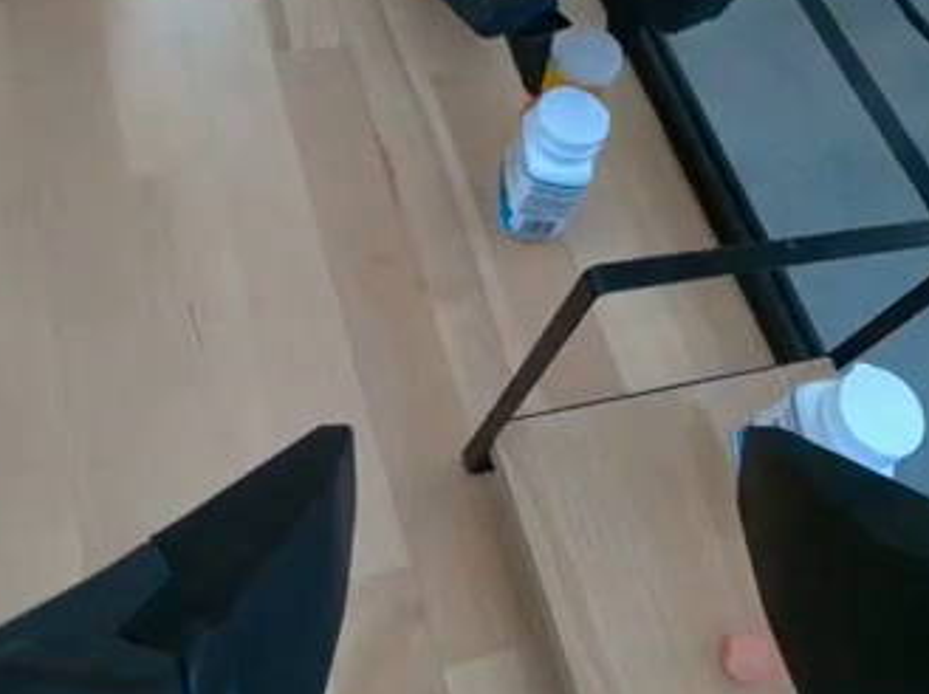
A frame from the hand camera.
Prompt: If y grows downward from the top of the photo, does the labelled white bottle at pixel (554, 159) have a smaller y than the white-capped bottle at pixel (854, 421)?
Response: Yes.

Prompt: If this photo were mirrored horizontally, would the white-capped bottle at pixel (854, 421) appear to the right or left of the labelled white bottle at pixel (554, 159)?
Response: Left.

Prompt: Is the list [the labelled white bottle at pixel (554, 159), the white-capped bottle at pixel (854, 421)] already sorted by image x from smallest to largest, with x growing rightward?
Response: Yes.

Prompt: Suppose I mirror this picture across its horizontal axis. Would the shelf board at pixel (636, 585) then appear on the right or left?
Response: Right.

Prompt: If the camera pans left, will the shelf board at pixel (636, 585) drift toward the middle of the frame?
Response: No.

